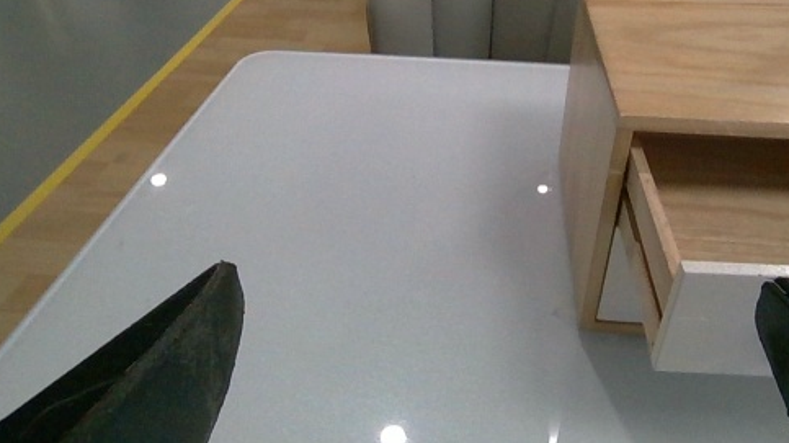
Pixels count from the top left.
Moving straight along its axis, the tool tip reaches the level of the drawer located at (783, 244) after 10.6 in.
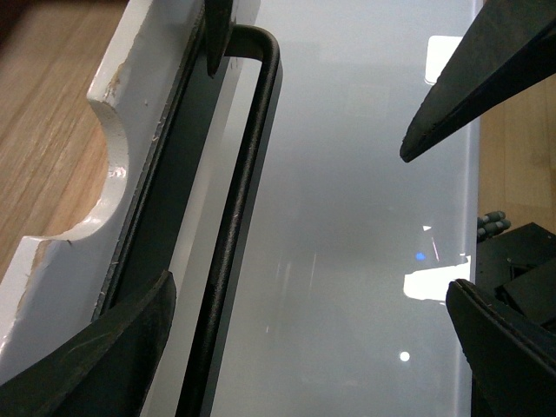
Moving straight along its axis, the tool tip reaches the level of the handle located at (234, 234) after 0.5 in.
